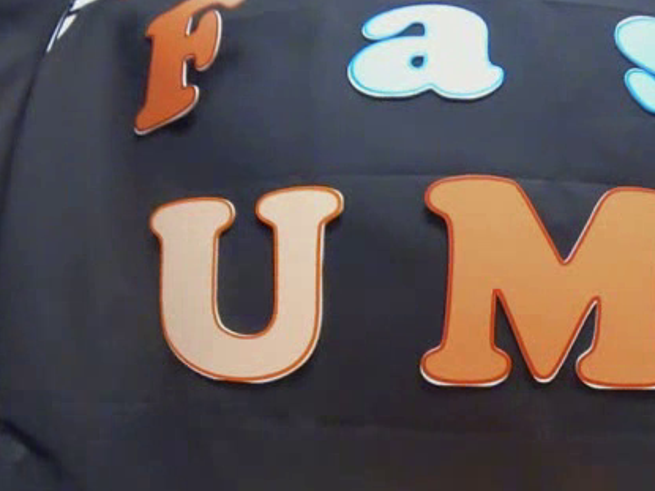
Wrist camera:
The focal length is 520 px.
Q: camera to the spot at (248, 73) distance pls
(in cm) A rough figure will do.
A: about 80 cm
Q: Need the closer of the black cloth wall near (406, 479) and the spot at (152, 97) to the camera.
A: the black cloth wall near (406, 479)
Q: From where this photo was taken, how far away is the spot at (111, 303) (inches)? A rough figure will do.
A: about 29 in
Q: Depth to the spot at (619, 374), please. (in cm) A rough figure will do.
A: about 58 cm
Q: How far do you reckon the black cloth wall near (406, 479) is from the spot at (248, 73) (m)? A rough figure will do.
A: about 0.76 m
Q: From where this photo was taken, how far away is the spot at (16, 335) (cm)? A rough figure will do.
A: about 71 cm
